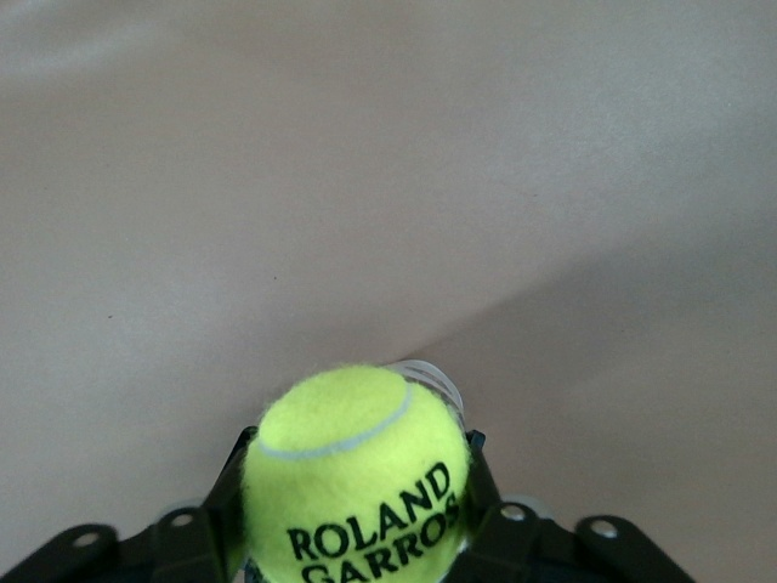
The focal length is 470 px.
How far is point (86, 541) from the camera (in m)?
0.101
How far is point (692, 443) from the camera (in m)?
0.348
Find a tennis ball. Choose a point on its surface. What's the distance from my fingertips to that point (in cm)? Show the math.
Where the fingertips would meet: pixel (360, 464), depth ~ 16.4 cm
Tennis ball: pixel (357, 458), depth ~ 11.5 cm
Ahead = object depth - fingertip depth = 11.5 - 16.4 = -4.9 cm
Right of the fingertips ~ 0.3 cm
Down from the fingertips ~ -1.9 cm
Distance = sqrt(ahead**2 + right**2 + down**2) = sqrt((-4.9)**2 + 0.3**2 + (-1.9)**2) = 5.3 cm
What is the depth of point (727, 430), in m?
0.345
